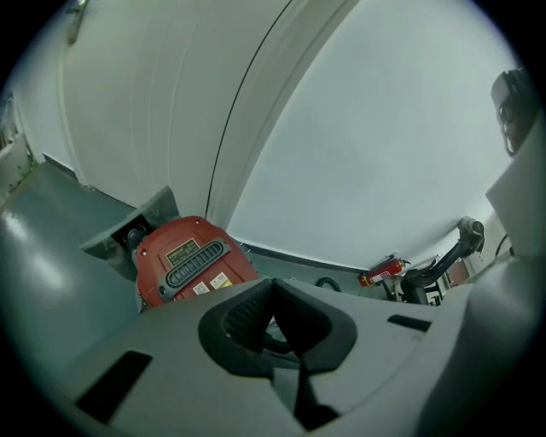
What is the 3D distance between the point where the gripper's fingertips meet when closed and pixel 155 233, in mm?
250

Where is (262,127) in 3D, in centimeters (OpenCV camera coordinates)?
(-2.7, -21.0, 26.8)

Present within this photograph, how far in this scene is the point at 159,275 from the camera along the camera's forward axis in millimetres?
163

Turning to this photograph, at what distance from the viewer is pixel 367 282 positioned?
3.258 feet

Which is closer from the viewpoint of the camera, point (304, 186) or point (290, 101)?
point (290, 101)

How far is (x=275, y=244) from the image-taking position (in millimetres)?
667

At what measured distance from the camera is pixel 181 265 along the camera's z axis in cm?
16.3

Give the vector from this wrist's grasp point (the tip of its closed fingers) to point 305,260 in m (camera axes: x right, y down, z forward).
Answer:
(0.200, 0.234, 0.689)

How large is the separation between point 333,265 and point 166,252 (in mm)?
984

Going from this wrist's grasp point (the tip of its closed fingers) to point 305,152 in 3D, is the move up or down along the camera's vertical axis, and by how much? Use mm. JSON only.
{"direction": "up", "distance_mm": 224}

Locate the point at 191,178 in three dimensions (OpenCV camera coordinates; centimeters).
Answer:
(-28.6, -13.2, 39.6)

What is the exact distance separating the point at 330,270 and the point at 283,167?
918mm

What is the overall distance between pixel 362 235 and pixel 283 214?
1.465 ft

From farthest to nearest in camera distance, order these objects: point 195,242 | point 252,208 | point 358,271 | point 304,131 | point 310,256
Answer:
1. point 358,271
2. point 310,256
3. point 252,208
4. point 304,131
5. point 195,242

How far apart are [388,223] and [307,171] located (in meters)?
0.535

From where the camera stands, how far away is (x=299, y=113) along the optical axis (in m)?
0.248

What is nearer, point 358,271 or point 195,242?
point 195,242

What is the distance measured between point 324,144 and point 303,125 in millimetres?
74

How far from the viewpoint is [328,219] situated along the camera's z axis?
517 mm

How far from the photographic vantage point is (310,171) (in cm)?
35.8

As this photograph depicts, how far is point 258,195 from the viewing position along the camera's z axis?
17.08 inches

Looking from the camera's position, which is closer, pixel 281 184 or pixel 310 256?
pixel 281 184

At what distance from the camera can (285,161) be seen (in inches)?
13.41

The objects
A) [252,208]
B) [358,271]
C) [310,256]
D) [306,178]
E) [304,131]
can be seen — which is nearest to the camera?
[304,131]

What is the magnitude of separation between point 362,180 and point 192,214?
2.274 feet

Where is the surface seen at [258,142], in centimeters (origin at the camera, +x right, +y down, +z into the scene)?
(-3.7, -18.3, 29.4)

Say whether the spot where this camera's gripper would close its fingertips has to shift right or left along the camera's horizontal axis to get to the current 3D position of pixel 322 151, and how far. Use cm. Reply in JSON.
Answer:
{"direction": "right", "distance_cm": 12.3}
